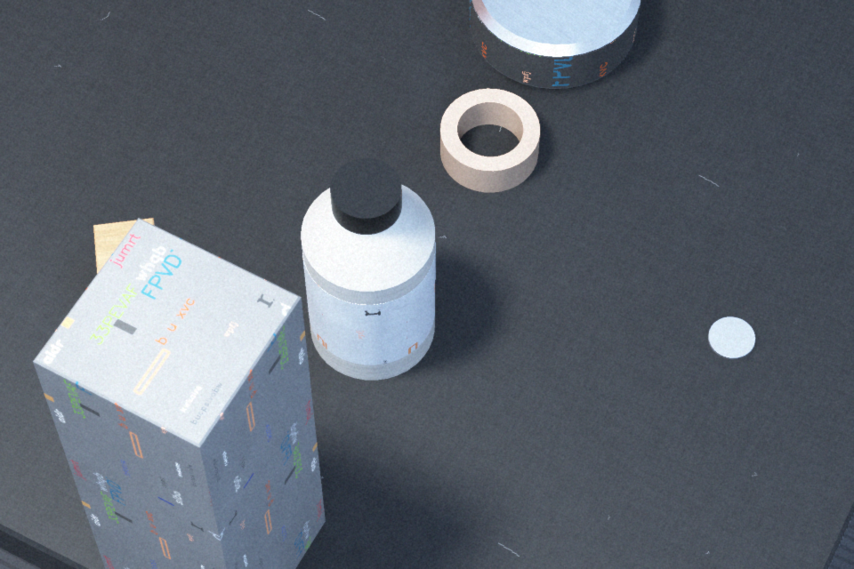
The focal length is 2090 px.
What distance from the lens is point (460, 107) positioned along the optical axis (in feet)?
3.318

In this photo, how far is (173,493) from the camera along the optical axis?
773 mm

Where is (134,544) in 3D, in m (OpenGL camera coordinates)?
(-0.119, -0.106, -0.850)

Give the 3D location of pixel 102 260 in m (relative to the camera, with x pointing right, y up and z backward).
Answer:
(-0.149, 0.011, -0.958)

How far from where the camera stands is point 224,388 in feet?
2.395

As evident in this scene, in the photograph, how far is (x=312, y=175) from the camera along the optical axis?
1.014 meters

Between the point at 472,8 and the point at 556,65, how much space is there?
0.052 metres

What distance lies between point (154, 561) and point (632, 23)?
1.198 ft

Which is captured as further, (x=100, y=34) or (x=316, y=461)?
(x=100, y=34)

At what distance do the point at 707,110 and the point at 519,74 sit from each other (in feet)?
0.311

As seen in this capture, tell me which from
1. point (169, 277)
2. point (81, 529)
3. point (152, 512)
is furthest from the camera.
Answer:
point (81, 529)

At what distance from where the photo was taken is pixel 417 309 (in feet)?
3.017

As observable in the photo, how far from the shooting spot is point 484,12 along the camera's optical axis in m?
1.022

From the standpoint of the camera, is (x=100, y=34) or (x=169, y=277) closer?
(x=169, y=277)

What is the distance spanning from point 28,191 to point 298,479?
0.806 ft

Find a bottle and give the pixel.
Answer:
(369, 272)

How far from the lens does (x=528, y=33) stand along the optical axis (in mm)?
1014

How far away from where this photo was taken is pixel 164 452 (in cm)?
74.3
